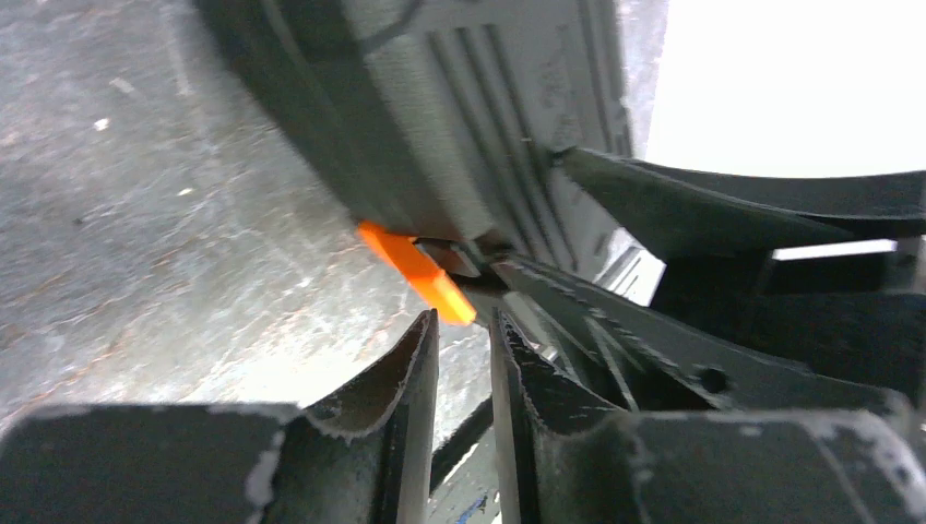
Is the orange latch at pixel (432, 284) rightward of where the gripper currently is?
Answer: nope
